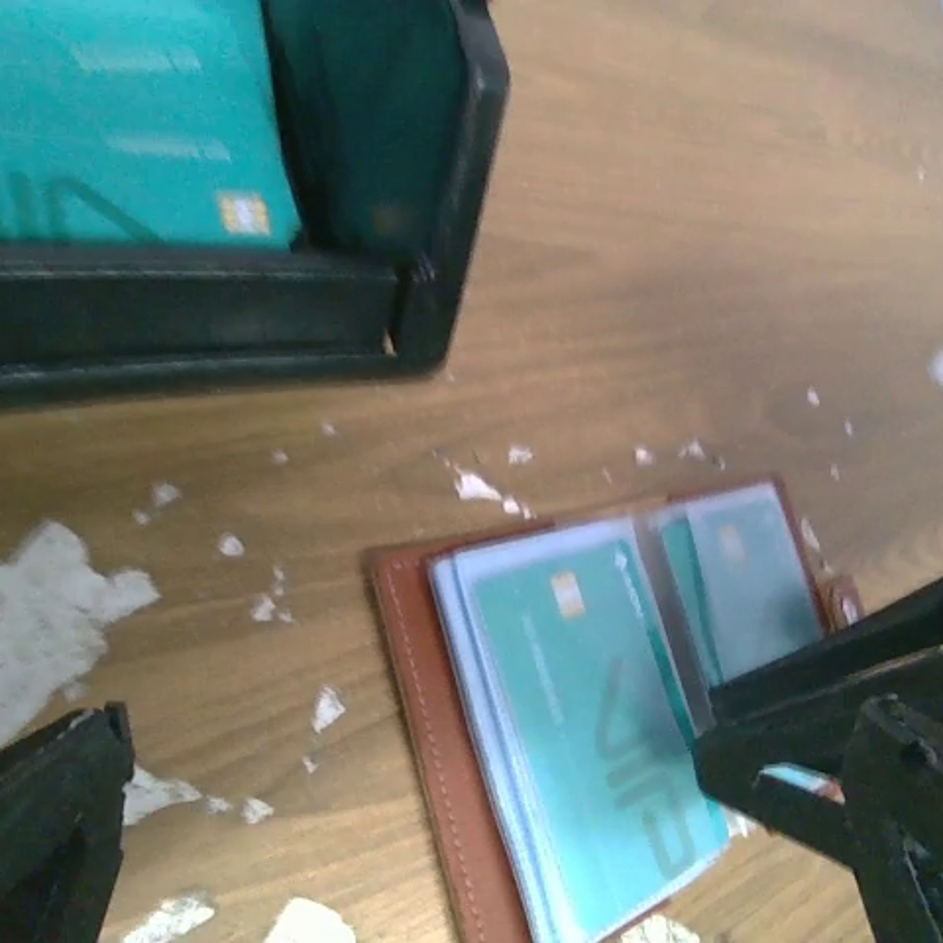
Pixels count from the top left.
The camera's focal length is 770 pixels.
Along the gripper frame's vertical axis, how far is the card holder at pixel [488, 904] from where the gripper points?
90 mm down
Could you estimate how far the card holder is from the camera?
About 174 mm
